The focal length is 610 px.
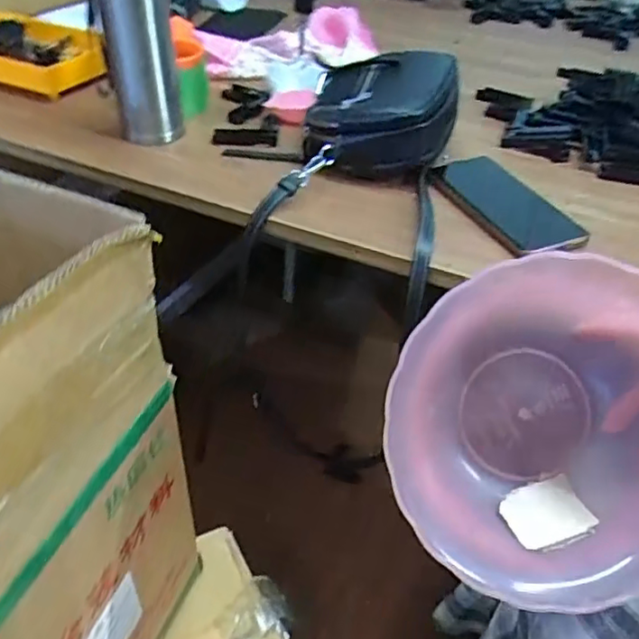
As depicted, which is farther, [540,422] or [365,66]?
[365,66]

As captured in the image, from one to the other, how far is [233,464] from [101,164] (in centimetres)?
57.1

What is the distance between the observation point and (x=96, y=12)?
61.5 centimetres

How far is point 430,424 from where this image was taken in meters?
0.426

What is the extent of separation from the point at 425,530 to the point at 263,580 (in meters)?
0.417

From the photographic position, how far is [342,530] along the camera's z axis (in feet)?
3.390

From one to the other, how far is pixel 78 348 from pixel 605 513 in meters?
0.367

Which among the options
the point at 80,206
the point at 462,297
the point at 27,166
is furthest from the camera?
the point at 27,166

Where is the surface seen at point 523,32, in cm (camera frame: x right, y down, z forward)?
(33.7, -47.2, 100.4)

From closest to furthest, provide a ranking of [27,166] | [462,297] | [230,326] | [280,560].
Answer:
[462,297]
[27,166]
[280,560]
[230,326]

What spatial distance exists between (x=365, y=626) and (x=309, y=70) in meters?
0.851

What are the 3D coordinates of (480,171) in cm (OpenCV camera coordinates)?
(16.5, -15.2, 62.4)

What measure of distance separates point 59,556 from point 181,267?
920 mm

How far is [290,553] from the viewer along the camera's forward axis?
102.2cm

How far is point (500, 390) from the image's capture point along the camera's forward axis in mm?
452

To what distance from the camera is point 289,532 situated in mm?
1029

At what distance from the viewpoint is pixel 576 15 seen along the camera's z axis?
3.527 feet

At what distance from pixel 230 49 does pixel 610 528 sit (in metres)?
0.717

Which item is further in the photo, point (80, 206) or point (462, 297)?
point (80, 206)

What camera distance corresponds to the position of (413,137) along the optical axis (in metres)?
0.588

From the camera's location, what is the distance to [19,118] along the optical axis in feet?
2.262

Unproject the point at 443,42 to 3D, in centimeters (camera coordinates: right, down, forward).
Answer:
(20.9, -46.6, 102.6)
